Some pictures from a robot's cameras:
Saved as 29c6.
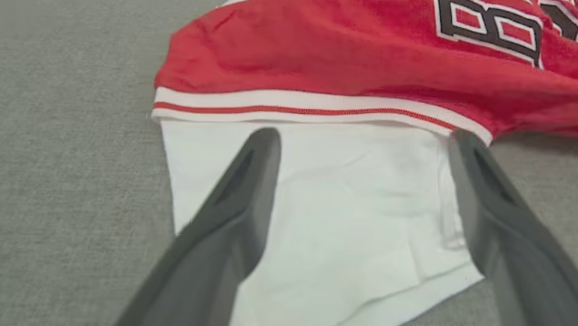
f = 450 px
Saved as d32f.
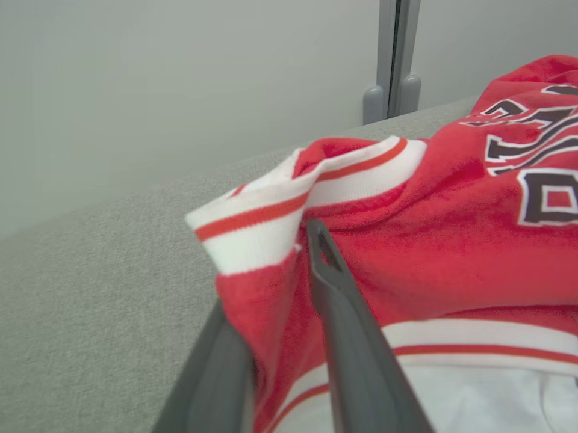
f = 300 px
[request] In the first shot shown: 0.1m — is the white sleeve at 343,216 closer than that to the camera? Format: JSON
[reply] {"estimate": false}
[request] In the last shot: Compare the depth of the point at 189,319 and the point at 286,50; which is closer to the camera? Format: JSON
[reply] {"estimate": "point at 189,319"}
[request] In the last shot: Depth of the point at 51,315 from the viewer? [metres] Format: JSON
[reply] {"estimate_m": 0.215}
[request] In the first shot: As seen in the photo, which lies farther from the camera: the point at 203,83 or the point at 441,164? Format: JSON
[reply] {"estimate": "point at 203,83"}
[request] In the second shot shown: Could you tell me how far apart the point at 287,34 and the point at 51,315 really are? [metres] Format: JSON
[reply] {"estimate_m": 0.444}
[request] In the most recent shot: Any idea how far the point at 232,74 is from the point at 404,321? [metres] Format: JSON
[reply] {"estimate_m": 0.454}
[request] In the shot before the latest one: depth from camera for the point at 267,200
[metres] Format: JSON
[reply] {"estimate_m": 0.092}
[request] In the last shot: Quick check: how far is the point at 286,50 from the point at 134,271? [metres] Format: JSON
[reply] {"estimate_m": 0.393}
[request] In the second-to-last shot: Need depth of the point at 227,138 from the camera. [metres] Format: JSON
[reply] {"estimate_m": 0.215}
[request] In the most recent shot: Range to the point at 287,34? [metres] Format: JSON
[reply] {"estimate_m": 0.435}
